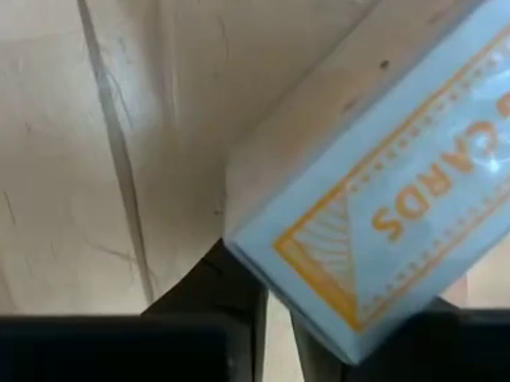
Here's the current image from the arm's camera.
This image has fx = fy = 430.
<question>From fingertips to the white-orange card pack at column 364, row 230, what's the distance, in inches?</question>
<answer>The distance from the fingertips to the white-orange card pack at column 364, row 230 is 2.2 in.</answer>
